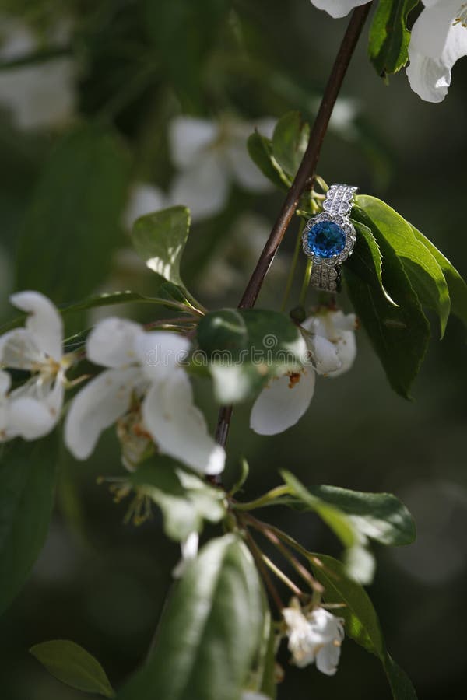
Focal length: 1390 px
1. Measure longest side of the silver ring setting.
That's around 2 cm.
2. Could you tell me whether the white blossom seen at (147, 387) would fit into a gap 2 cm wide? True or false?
False.
